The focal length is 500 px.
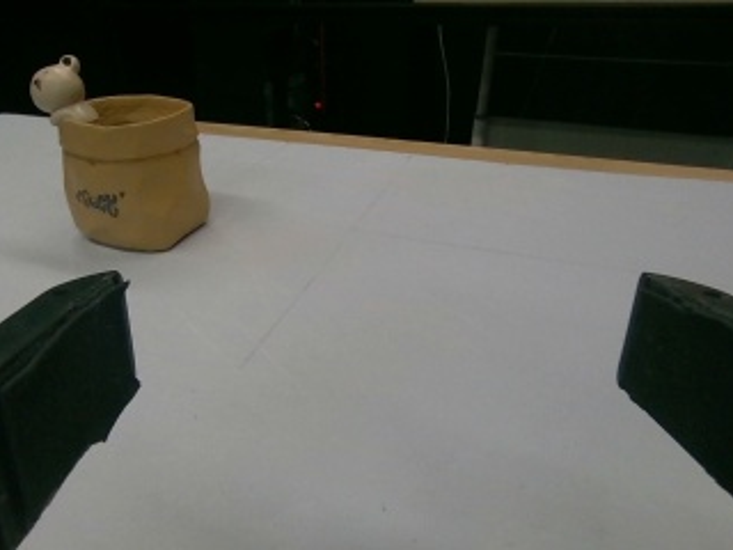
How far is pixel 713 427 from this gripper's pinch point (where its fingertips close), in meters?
0.064

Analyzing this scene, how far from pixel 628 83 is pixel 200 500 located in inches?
67.28

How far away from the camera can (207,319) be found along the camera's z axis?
236 millimetres

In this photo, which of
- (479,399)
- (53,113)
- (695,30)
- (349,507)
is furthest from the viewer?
(695,30)

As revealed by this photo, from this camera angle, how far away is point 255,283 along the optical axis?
0.866 ft

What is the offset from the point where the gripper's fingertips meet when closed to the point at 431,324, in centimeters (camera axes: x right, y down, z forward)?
(2.9, 1.6, 12.3)

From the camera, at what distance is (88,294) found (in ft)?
0.249

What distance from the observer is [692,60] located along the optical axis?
4.690 ft

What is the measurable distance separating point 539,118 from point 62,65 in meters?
1.592

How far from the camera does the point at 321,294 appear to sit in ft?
0.836

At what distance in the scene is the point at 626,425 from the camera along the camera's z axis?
187 millimetres

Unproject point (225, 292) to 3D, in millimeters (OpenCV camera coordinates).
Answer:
(-74, 9, 257)

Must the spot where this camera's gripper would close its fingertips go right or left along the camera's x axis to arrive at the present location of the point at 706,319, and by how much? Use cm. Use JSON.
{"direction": "right", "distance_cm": 4.9}

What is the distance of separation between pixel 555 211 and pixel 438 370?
18.3 cm

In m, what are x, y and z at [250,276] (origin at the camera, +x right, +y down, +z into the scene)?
(-0.064, 0.001, 0.270)

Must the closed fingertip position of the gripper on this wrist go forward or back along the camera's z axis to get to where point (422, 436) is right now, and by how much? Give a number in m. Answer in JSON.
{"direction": "forward", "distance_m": 0.068}

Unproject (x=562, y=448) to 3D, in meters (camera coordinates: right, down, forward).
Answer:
(0.068, 0.060, 0.178)

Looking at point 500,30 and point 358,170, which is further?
point 500,30

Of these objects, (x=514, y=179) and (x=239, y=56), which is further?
(x=239, y=56)

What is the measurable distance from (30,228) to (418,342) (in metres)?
0.274

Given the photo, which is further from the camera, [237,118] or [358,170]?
[237,118]

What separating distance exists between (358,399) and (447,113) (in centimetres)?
161.7

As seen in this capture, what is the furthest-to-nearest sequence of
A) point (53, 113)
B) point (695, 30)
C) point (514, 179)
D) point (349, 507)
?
point (695, 30)
point (514, 179)
point (53, 113)
point (349, 507)

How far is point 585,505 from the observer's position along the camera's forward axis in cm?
15.9

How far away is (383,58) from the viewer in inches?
66.19

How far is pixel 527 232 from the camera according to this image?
1.036ft

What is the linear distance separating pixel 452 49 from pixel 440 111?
193mm
